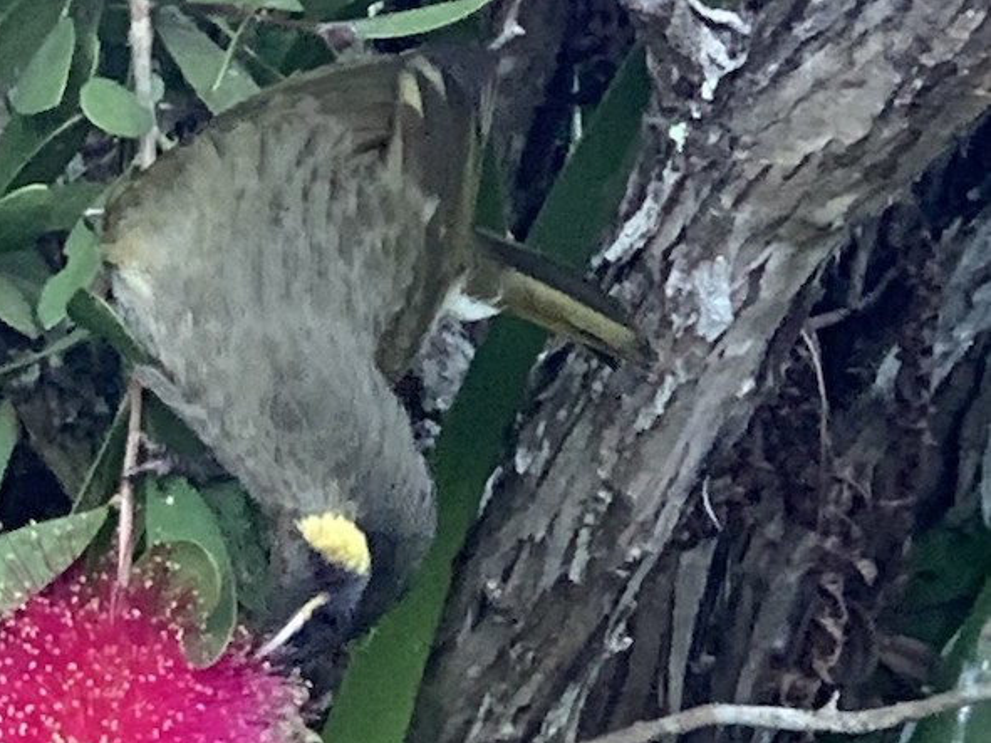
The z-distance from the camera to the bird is 789 mm.
